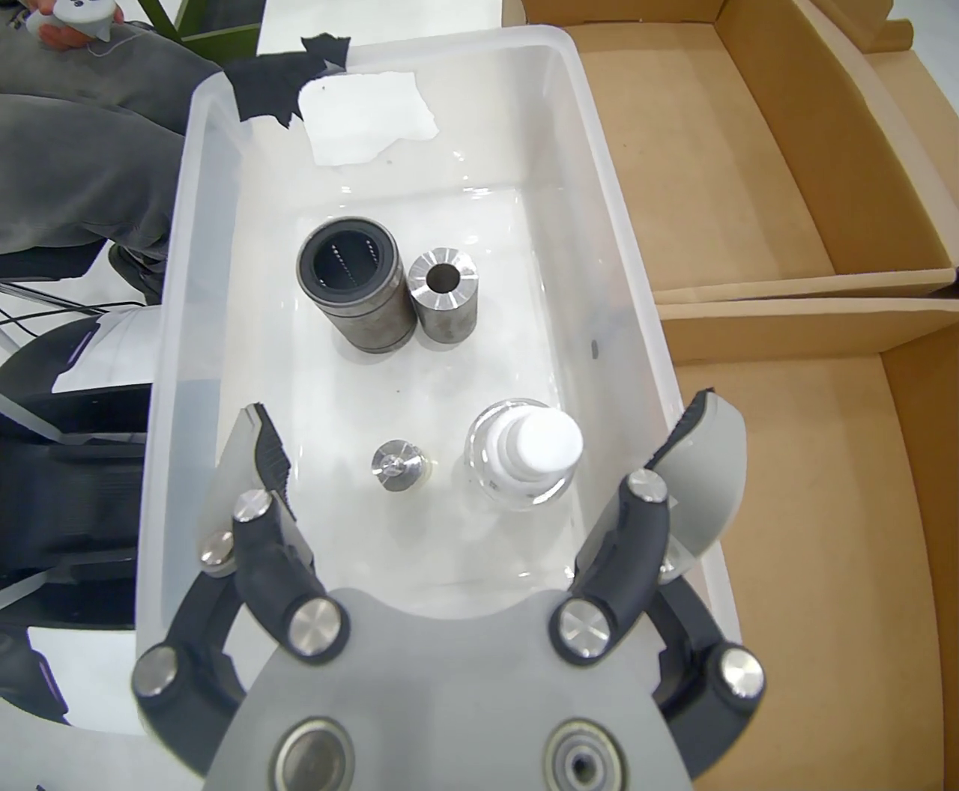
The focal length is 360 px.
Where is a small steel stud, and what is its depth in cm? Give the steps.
Position in the image: (398, 464)
Opposite edges: (380, 446), (416, 483)
Size in pixels = √((416 - 380)² + (483 - 446)²) = 52 px
Physical size ≈ 2.5 cm
Depth = focal length × physical size / size in pixels = 360 × 2.5 / 52 = 17.3 cm
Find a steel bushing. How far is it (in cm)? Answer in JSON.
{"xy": [443, 293], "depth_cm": 20.9}
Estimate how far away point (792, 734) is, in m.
0.171
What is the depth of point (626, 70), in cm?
29.1
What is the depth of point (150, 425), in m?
0.129
